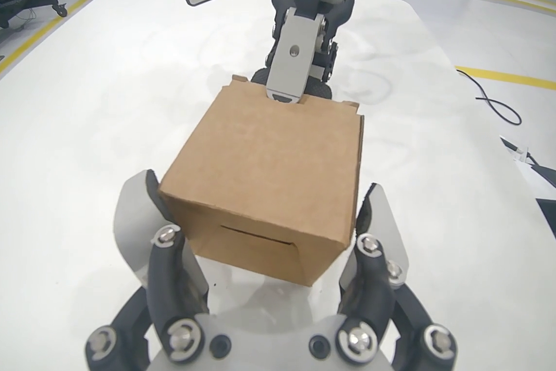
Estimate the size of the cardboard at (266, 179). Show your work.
Physical size ~ 7.9 cm
Edge pixels: (176, 158), (356, 200)
Size in the image = sqrt((356 - 176)**2 + (200 - 158)**2) = 185 px
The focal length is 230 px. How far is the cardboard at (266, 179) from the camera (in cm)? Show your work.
Depth = focal length * physical size / size in the image = 230 * 7.9 / 185 = 9.8 cm
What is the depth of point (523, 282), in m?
0.16
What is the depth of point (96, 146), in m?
0.21
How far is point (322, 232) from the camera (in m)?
0.09
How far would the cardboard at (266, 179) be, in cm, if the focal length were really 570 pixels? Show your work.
Depth = focal length * physical size / size in the image = 570 * 7.9 / 185 = 24.3 cm
